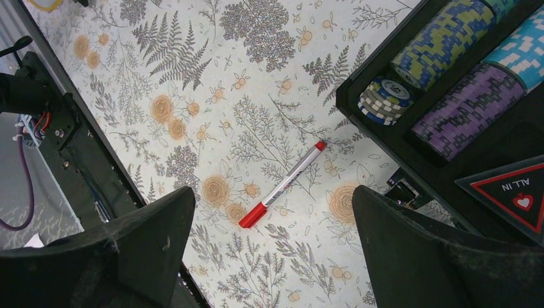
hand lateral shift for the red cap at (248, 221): 31 millimeters left
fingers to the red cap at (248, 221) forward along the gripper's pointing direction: 74 millimeters
